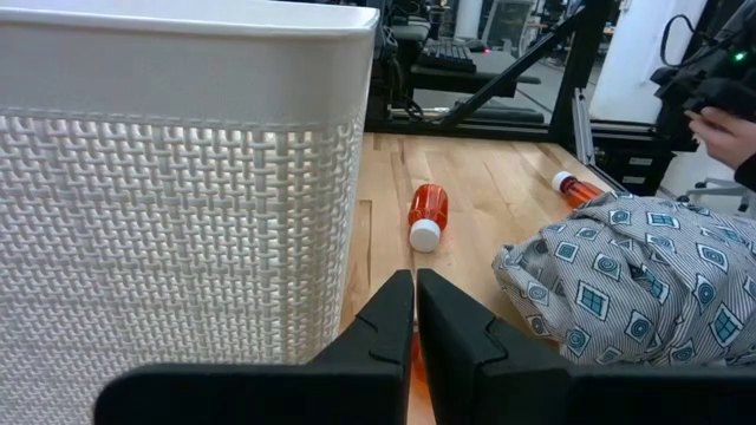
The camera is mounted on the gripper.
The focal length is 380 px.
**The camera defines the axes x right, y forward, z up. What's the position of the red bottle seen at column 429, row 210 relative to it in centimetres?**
[5.1, 40.8, 0.6]

